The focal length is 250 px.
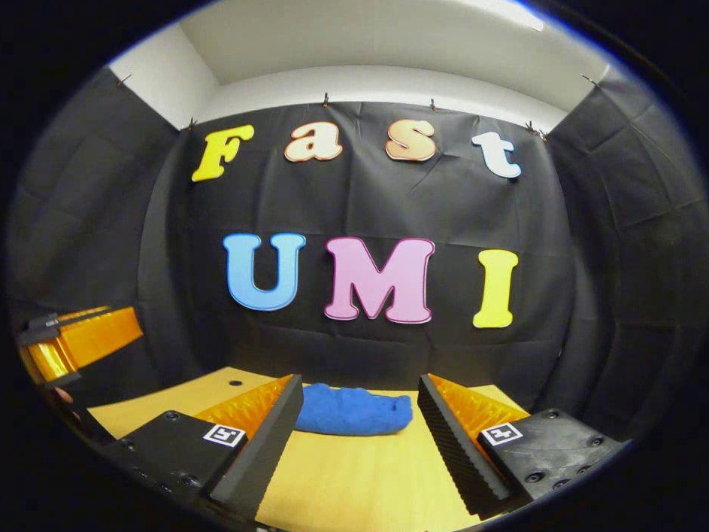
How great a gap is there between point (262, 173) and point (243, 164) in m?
0.130

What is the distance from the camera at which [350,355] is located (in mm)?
797

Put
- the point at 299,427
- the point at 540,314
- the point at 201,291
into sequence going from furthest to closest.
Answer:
the point at 201,291, the point at 540,314, the point at 299,427

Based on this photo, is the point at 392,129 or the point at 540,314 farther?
the point at 392,129

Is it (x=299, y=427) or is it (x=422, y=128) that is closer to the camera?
(x=299, y=427)

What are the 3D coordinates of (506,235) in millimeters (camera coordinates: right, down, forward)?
(563, -129, 761)

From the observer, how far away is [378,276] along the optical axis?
77.6cm

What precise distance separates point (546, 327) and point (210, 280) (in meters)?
1.378

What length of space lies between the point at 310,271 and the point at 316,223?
0.625 feet

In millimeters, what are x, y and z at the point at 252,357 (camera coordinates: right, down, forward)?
(-415, 421, 851)

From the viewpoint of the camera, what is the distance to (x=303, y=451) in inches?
14.93

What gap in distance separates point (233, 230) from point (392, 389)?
918 millimetres

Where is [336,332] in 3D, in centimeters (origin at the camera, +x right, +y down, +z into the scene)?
(-6.2, 26.0, 80.5)

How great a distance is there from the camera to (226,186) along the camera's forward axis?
87.0 centimetres

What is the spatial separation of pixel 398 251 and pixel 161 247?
0.992m

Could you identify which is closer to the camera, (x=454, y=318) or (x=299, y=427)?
(x=299, y=427)

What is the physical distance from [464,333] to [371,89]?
145.1 centimetres

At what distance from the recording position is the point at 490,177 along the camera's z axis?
31.46 inches

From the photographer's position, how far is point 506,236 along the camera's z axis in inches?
29.96

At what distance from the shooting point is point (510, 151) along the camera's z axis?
2.710 feet

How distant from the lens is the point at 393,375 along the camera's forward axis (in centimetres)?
77.8

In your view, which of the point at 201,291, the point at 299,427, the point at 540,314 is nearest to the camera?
the point at 299,427

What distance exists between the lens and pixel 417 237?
0.780m
